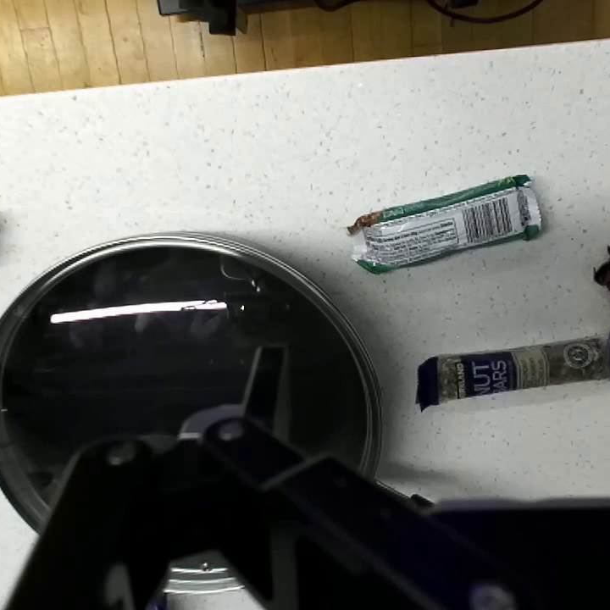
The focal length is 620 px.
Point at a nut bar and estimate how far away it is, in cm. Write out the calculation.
Pixel: (515, 369)
Edge pixels: (510, 349), (517, 390)
Apparent size = √((517 − 510)² + (390 − 349)²) = 42 px
Real size ≈ 3.1 cm
Depth = focal length × real size / apparent size = 620 × 3.1 / 42 = 45.8 cm
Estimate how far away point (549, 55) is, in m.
0.412
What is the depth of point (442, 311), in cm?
47.0
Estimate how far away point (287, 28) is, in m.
1.192
